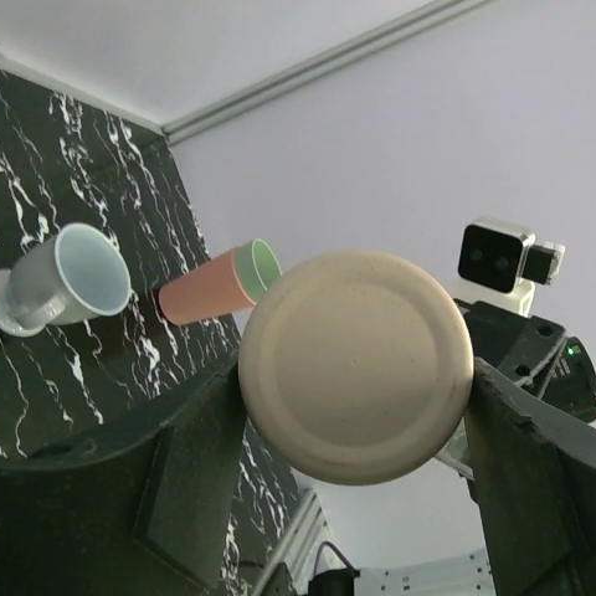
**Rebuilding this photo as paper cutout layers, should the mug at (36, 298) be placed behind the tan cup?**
no

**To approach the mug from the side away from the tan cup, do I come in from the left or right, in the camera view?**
left

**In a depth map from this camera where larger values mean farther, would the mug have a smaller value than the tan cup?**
yes

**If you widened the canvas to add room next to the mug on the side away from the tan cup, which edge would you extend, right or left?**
left

